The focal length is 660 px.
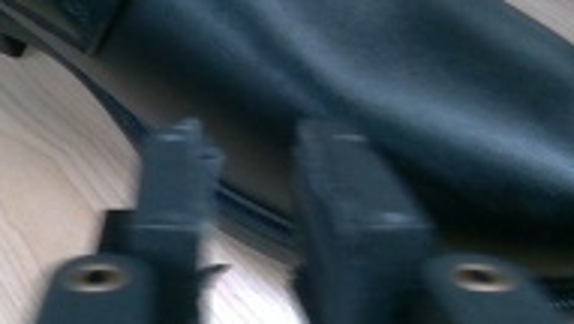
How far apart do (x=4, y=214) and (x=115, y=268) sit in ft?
0.464

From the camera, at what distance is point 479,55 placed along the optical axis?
14.7 cm

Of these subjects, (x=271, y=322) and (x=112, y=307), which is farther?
(x=271, y=322)

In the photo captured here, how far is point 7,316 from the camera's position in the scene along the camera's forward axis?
0.579ft

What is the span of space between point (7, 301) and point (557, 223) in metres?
0.141

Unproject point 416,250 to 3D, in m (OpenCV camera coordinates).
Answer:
(0.014, 0.010, 0.077)

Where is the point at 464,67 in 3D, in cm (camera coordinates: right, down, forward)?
(3.6, -2.0, 14.2)

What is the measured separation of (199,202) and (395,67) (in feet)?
0.249

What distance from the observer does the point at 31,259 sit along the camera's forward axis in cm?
18.5

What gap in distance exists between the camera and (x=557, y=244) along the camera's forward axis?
0.134 m

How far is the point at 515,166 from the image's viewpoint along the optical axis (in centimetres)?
13.1

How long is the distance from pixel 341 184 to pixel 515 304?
0.024 metres

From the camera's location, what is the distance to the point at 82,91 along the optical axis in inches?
8.45

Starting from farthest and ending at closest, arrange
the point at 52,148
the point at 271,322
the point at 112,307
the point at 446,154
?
the point at 52,148 > the point at 271,322 > the point at 446,154 > the point at 112,307

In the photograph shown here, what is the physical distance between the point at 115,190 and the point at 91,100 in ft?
0.120

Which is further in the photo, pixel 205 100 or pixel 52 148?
pixel 52 148

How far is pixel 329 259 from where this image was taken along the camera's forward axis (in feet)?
0.265

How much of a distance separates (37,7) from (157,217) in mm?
114

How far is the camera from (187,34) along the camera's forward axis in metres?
0.151

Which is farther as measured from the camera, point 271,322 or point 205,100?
point 271,322

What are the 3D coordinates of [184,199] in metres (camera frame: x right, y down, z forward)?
(-0.012, 0.004, 0.077)

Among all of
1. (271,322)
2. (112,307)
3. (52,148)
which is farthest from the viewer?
(52,148)

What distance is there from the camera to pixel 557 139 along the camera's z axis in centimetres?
13.9
